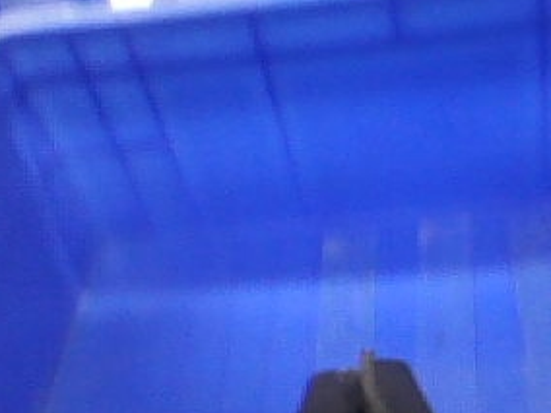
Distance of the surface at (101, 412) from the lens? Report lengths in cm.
Roughly 50.2 centimeters.

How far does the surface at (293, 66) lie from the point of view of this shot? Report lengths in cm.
48.2 centimeters.

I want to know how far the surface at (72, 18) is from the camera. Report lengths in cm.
I'd say 48.0 centimeters.

